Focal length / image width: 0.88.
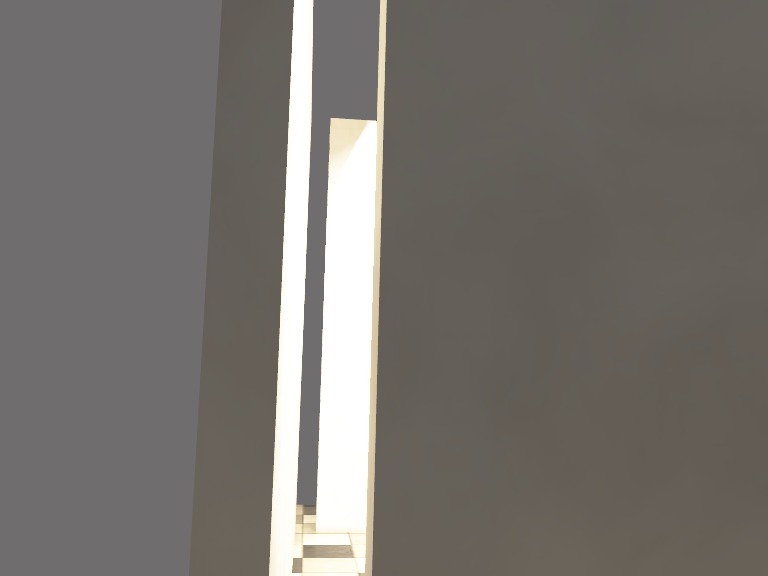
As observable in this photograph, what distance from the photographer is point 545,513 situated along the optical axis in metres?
0.898

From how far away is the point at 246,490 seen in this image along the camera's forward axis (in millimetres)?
878

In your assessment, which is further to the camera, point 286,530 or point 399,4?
point 286,530

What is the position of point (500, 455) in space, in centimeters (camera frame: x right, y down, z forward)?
(15.4, 22.2, 90.0)

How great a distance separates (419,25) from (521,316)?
1.422 feet

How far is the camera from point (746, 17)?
1021 mm

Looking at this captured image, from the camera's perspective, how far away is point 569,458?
910 millimetres

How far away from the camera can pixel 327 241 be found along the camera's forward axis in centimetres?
449.5

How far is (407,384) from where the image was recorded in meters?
0.898

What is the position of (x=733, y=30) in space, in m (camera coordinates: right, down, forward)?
(0.522, -0.385, 1.016)

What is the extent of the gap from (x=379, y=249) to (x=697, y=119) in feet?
1.660

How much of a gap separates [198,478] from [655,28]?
904 mm

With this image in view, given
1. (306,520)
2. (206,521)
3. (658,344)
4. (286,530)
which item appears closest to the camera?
(206,521)

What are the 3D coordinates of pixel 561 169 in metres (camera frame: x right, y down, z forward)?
(0.250, -0.167, 0.959)

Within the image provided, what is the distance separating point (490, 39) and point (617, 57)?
19.0 centimetres

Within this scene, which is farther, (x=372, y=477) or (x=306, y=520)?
(x=306, y=520)

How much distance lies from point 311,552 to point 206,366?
3.196 m

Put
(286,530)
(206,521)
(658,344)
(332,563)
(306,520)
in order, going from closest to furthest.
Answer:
(206,521), (658,344), (286,530), (332,563), (306,520)

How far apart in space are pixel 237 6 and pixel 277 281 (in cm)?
39.4

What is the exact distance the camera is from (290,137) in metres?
1.025

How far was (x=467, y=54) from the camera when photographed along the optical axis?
0.964 meters

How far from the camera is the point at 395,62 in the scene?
0.951m
